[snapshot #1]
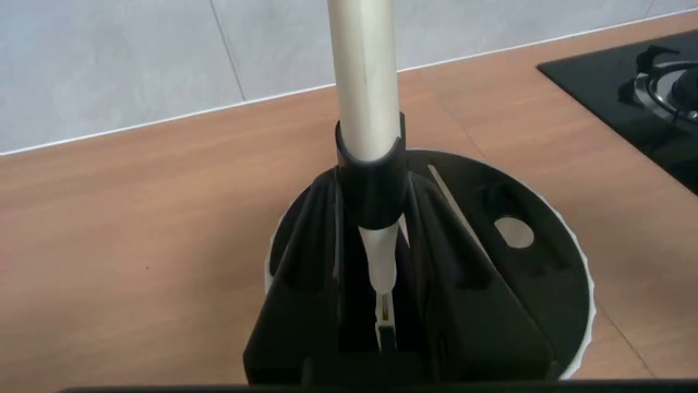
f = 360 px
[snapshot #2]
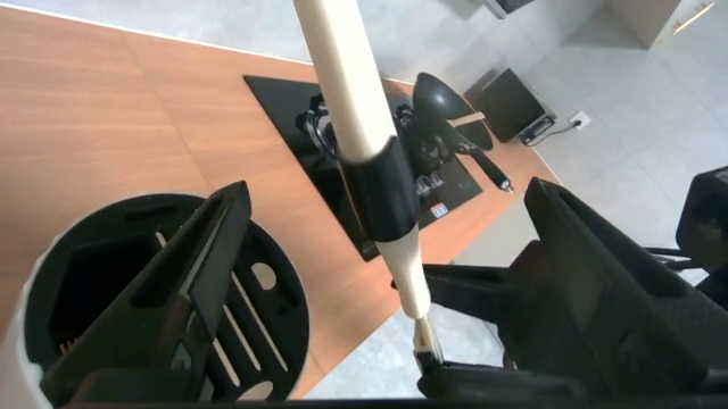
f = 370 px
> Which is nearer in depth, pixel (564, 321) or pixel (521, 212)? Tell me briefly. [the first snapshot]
Pixel (564, 321), I think.
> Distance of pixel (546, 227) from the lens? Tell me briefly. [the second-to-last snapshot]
Pixel (546, 227) sits about 14.5 centimeters away.
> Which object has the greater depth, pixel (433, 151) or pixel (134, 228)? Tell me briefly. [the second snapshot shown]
Pixel (433, 151), I'd say.
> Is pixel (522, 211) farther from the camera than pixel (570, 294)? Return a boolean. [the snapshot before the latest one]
true
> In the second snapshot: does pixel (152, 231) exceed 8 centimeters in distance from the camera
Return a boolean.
true
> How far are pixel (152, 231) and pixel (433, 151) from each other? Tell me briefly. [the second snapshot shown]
My estimate is 76.2 centimeters.
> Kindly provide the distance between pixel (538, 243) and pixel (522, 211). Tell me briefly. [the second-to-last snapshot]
It's about 1.5 centimeters.
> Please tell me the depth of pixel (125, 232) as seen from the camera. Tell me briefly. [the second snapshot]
It's roughly 16.5 centimeters from the lens.
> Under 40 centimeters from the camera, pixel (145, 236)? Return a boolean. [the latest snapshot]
true
